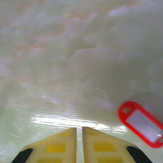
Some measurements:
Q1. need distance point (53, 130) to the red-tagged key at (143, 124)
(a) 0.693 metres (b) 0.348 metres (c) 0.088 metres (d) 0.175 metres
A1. (c)

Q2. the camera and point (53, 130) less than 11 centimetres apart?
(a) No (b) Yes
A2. (a)

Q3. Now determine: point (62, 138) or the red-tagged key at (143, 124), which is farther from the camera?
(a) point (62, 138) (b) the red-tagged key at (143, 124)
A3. (b)

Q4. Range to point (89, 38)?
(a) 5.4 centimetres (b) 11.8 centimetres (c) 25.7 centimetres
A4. (b)

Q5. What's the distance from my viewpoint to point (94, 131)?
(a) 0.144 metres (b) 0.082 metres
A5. (b)

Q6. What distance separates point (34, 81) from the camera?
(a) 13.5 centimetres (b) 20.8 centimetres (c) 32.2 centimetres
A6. (a)

